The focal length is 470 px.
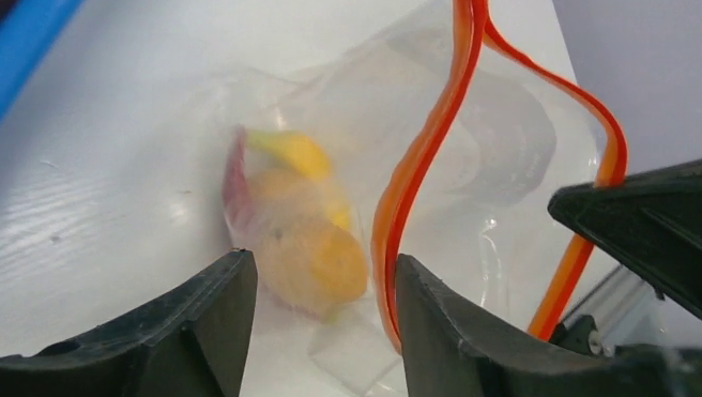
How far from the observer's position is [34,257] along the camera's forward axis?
0.926 ft

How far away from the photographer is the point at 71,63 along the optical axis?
30.9cm

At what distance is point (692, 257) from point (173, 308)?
0.208m

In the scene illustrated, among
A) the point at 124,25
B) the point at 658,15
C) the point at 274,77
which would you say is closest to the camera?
the point at 124,25

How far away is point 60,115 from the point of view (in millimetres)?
301

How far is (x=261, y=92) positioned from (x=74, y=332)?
22.6 centimetres

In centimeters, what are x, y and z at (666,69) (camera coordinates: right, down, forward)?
(42.8, -17.6, 64.1)

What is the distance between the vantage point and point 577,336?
579 millimetres

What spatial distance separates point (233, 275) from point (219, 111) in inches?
10.56

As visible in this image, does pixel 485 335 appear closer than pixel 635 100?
Yes

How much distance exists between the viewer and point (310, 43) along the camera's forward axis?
1.394ft

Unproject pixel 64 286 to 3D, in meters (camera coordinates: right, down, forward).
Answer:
(-0.184, 0.056, 0.289)

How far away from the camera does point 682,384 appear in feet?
0.104

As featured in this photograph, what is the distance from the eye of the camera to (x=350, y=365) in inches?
15.70

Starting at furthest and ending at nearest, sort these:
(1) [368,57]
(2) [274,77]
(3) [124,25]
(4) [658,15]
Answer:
(4) [658,15]
(1) [368,57]
(2) [274,77]
(3) [124,25]

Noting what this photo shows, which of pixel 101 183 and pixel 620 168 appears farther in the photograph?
pixel 101 183

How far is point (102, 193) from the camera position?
30.9 centimetres

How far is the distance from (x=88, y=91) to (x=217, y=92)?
93mm

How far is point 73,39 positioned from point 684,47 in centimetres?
70.3

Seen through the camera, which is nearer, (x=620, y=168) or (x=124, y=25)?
(x=620, y=168)

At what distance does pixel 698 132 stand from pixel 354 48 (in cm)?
50.8

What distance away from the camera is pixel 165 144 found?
1.109 feet

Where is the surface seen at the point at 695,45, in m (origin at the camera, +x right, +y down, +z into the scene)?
(0.444, -0.197, 0.611)
